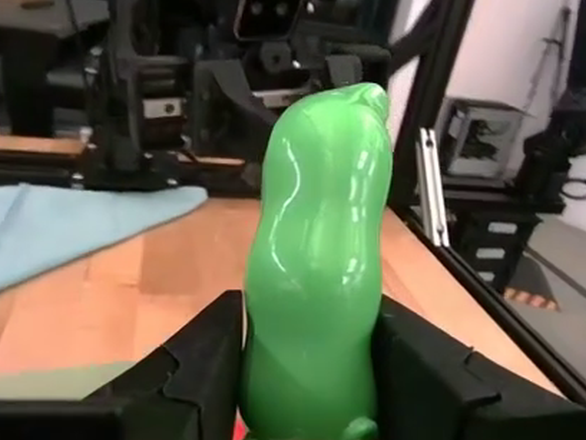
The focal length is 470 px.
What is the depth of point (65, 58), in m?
0.82
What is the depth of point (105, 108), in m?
0.51
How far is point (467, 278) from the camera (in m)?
0.49
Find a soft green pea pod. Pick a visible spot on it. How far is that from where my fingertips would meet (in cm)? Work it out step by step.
Where the fingertips would meet: pixel (303, 312), depth ~ 11.0 cm
Soft green pea pod: pixel (311, 283), depth ~ 8.0 cm
Ahead = object depth - fingertip depth = 8.0 - 11.0 = -3.0 cm
Right of the fingertips ~ -0.1 cm
Down from the fingertips ~ -1.0 cm
Straight-line distance = sqrt(ahead**2 + right**2 + down**2) = sqrt((-3.0)**2 + (-0.1)**2 + (-1.0)**2) = 3.2 cm
